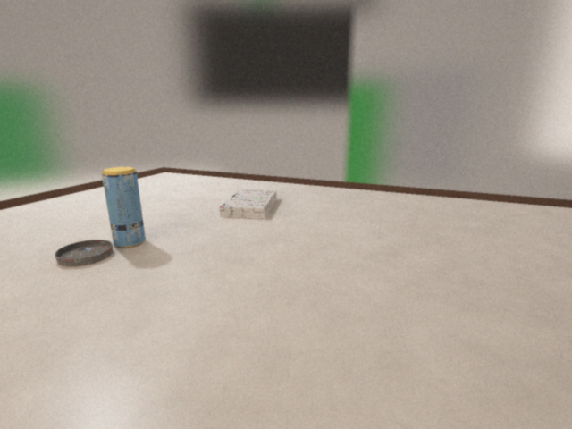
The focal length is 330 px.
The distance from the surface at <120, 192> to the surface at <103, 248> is 10.4 centimeters.
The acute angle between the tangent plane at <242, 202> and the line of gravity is 90 degrees.
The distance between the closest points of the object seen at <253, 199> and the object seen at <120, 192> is 17.7 centimeters.
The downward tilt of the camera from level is 17 degrees.
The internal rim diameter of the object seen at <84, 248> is 7.8 centimeters.
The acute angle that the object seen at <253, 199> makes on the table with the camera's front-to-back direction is 7 degrees.
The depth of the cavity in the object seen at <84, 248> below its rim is 1.0 centimeters.
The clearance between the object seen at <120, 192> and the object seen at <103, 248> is 0.6 centimeters.
